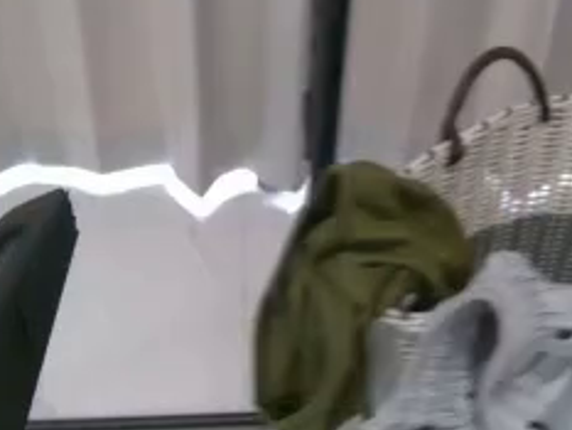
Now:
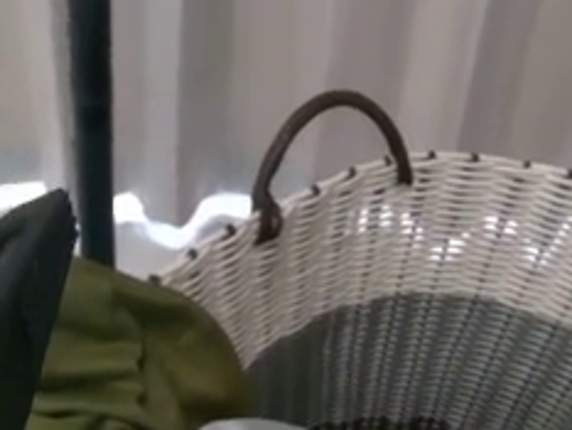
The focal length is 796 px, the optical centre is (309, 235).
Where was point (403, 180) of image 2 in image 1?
[543, 118]
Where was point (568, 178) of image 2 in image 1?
out of view
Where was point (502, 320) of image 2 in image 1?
out of view
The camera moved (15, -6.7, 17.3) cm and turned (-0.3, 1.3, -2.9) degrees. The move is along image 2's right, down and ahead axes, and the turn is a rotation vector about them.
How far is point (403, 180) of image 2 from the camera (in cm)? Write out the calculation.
Same point in image 1: (543, 118)
Lens distortion: small
Corrected for the turn = (543, 118) rotated by (0.3, -1.3, 2.9) degrees = (529, 126)
Parallax in x = 529 - 403 = 126 px
Pixels from centre = 529 - 309 = 220 px
Depth = (focal length · move right - pixels from centre · move ahead) / parallax = (796 · 15 - 220 · 17.3) / 126 = (11940 - 3806) / 126 = 8134 / 126 = 64.6 cm
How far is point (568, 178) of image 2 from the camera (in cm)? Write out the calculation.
Same point in image 1: out of view, so can't triangulate
Estimated depth ≈ 65.8 cm
